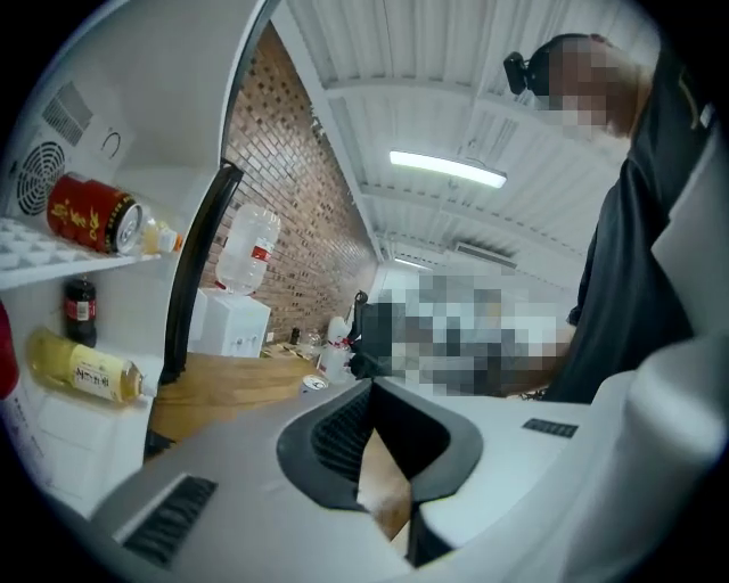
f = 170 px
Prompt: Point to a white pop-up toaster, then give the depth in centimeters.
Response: I can't see the white pop-up toaster here.

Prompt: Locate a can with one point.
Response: (314,385)

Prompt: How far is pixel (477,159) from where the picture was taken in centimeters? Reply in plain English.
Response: Seen from the camera, pixel (477,159) lies at a depth of 147.7cm.

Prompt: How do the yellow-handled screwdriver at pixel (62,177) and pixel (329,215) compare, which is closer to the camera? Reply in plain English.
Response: I can't see the yellow-handled screwdriver here.

